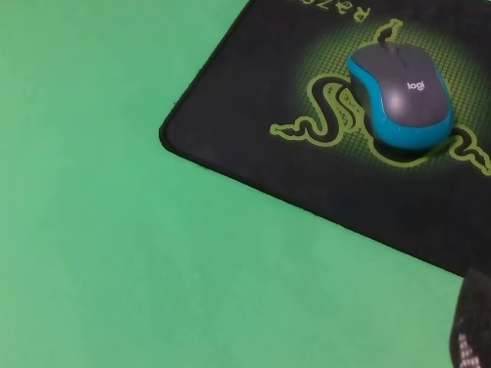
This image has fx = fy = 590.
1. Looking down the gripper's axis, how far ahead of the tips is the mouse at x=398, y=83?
I'd say 293 mm.
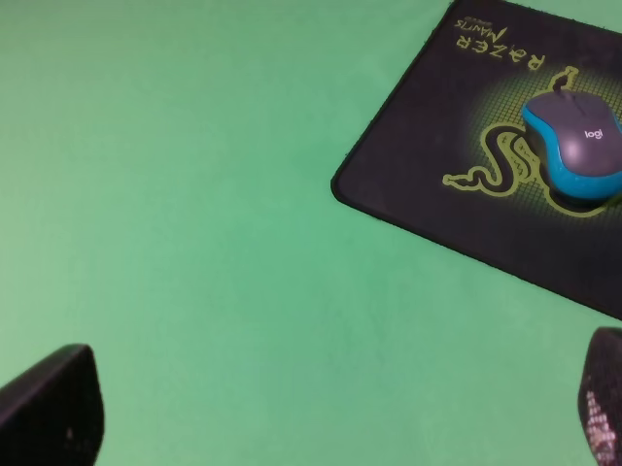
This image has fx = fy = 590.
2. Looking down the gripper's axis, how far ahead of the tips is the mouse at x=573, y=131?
I'd say 286 mm.
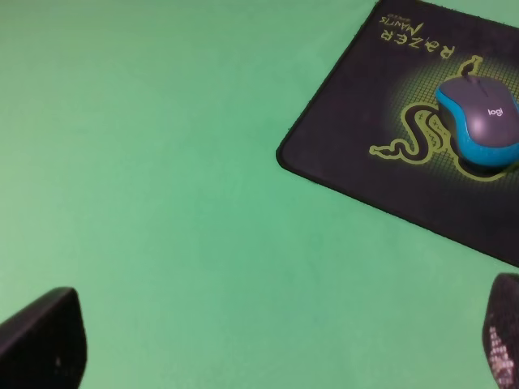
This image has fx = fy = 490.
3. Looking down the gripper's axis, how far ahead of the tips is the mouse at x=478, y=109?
I'd say 287 mm.
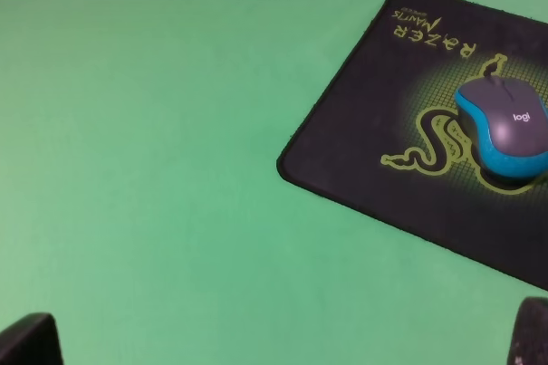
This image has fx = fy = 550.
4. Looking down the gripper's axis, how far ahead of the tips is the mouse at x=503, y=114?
I'd say 287 mm.
